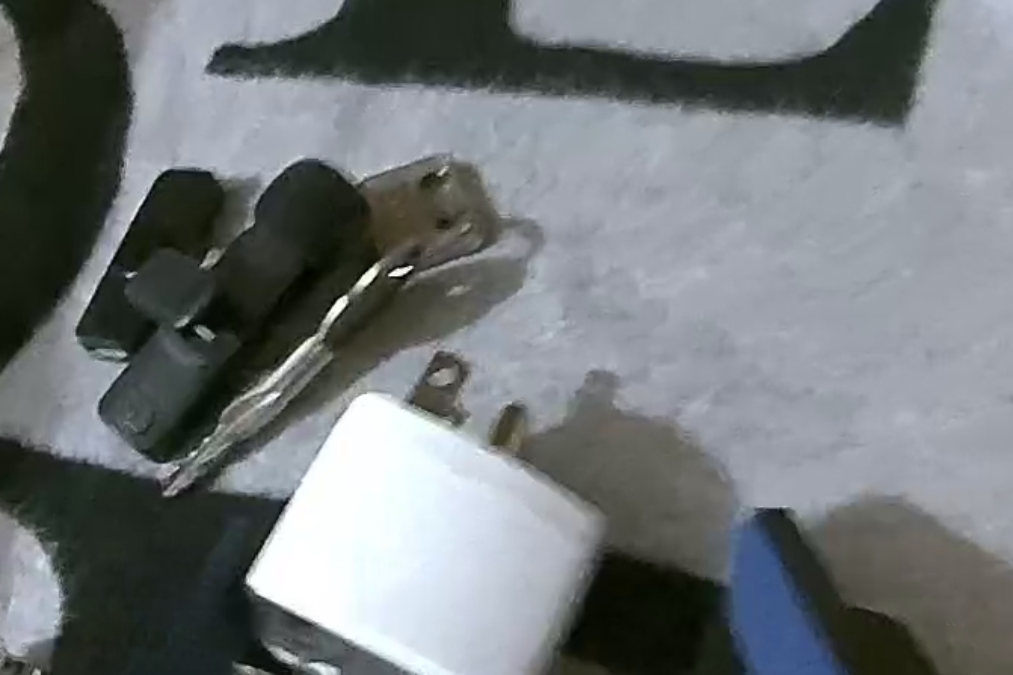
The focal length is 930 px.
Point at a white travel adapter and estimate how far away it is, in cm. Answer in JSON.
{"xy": [423, 576], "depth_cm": 10.2}
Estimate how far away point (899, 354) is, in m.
0.151
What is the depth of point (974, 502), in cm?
13.3
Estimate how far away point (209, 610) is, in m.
0.092
